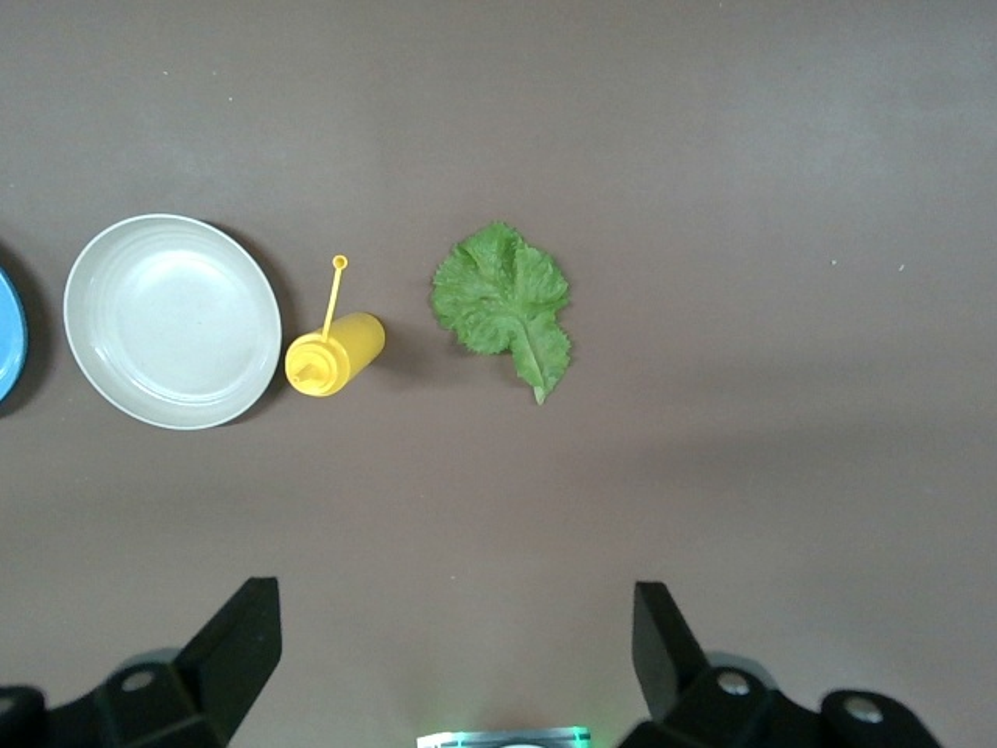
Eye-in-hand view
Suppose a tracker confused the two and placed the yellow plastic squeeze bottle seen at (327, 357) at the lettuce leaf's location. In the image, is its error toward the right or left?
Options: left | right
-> right
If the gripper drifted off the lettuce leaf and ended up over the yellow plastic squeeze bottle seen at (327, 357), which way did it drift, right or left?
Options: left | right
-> left
